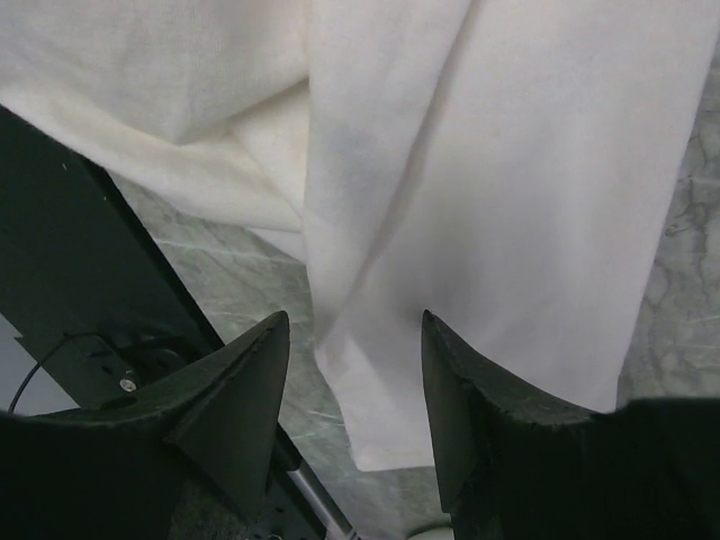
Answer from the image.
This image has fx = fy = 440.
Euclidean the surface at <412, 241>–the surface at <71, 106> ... 4.1 inches
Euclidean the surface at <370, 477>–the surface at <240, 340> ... 7.4 inches
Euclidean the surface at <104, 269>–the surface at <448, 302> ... 6.2 inches
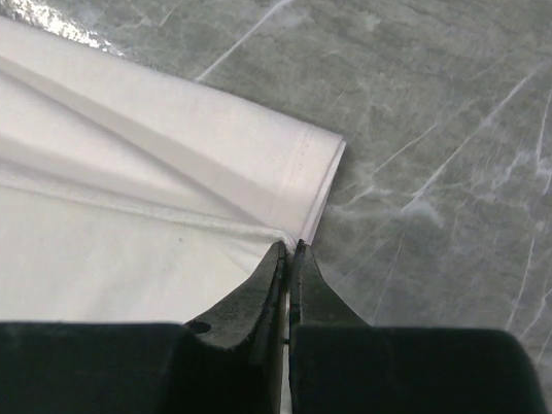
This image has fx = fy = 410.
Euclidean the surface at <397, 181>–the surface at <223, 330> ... 6.0 inches
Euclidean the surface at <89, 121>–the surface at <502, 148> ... 8.2 inches
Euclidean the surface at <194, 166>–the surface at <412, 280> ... 5.0 inches
